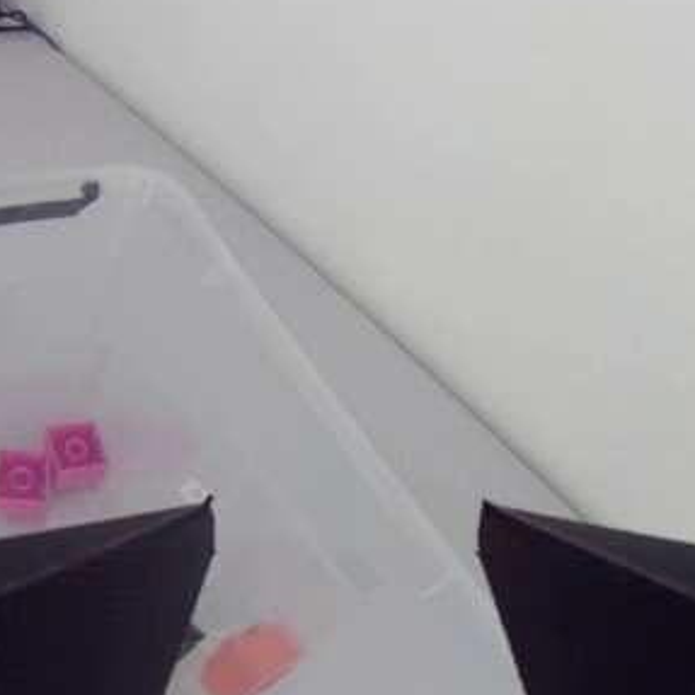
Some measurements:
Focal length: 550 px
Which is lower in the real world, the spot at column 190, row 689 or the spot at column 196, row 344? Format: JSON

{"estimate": "spot at column 190, row 689"}

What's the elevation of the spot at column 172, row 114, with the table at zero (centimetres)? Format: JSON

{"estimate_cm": 2.9}

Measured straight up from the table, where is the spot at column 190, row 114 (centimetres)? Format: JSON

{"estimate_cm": 4.4}

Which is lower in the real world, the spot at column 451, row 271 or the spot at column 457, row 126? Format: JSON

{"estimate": "spot at column 451, row 271"}

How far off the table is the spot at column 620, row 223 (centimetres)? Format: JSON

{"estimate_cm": 22.6}

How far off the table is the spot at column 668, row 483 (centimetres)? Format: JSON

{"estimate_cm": 8.9}

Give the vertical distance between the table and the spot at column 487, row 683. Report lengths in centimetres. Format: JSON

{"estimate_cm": 16.2}

